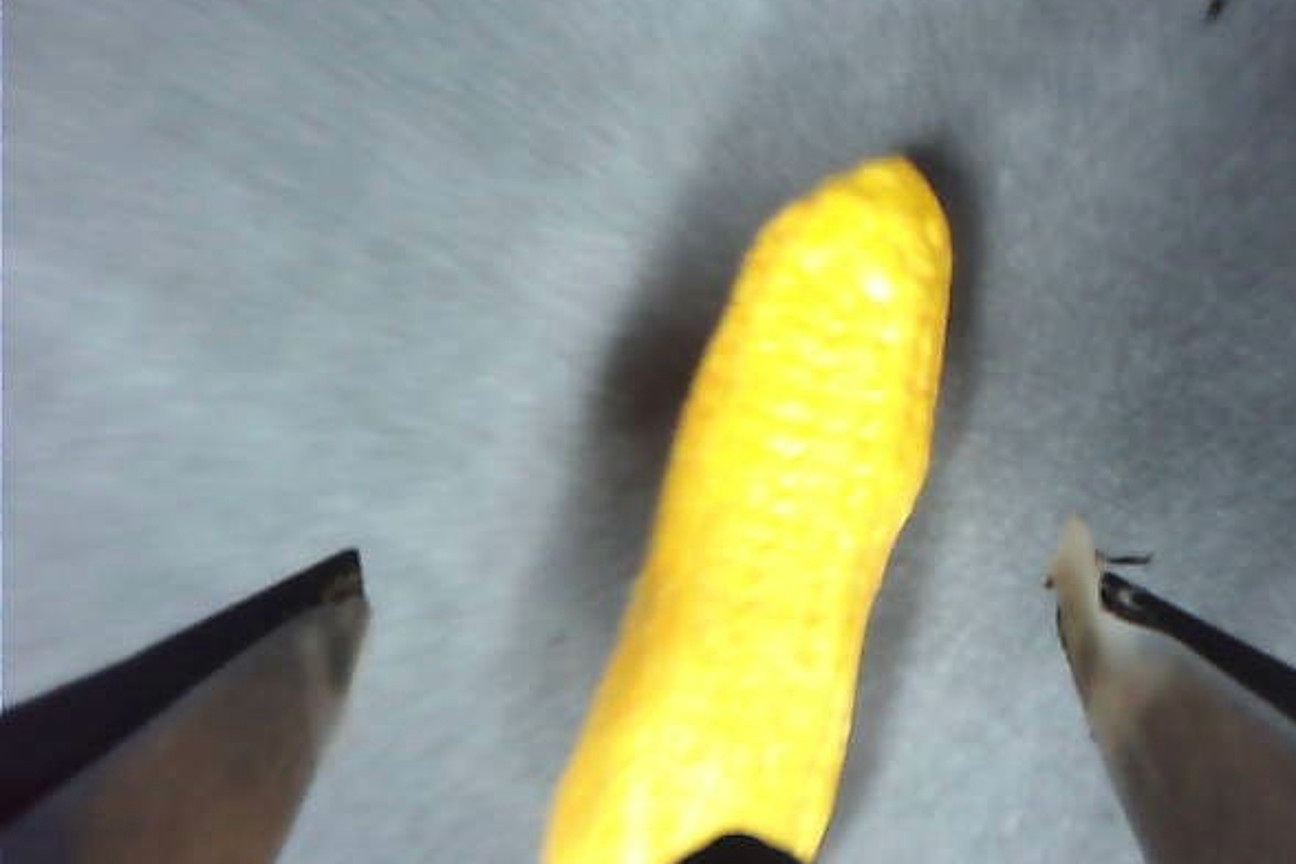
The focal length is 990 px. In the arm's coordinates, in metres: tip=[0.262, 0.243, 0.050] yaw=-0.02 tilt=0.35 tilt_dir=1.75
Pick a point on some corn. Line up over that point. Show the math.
Corn: pixel (783, 525)
Where the gripper would land: (725, 567)
Offset right in the picture ≈ 0.008 m
Offset up in the picture ≈ 0.006 m
Picture right, in the arm's axes = (cos(yaw), sin(yaw)) = (cos(-0.02), sin(-0.02)) = (1.000, -0.020)
Picture up, in the arm's axes = (-sin(yaw), cos(yaw)) = (0.020, 1.000)
Move = offset right × picture right + offset up × picture up = 0.008 × (1.000, -0.020) + 0.006 × (0.020, 1.000) = (0.008, 0.006) m
Target = tip + move = (0.262, 0.243) + (0.008, 0.006) = (0.270, 0.249) m
Length of the move = √(0.008² + 0.006²) = 0.010 m
Lined up to begin with (within 0.02 m)? 0.010 < 0.02, so yes
